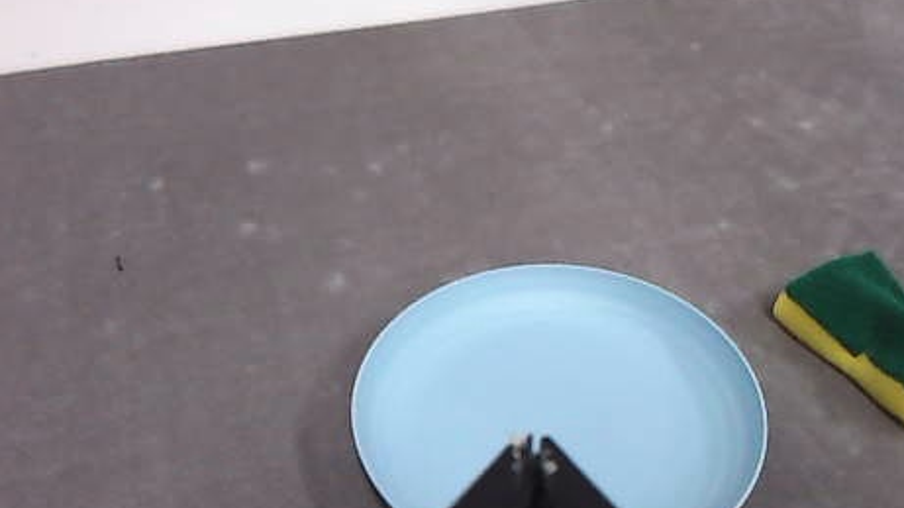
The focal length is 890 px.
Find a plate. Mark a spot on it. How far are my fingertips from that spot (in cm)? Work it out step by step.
Where the fingertips would meet: at (539, 501), depth ≈ 12.3 cm
Plate: at (585, 355), depth ≈ 48.5 cm
Forward = object depth − fingertip depth = 48.5 − 12.3 = 36.2 cm
Right of the fingertips ≈ 2.8 cm
Down from the fingertips ≈ 0.8 cm
Distance = √(forward² + right² + down²) = √(36.2² + 2.8² + 0.8²) = 36.3 cm
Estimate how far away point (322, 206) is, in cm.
59.0
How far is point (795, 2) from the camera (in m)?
0.871
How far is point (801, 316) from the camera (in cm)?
49.9
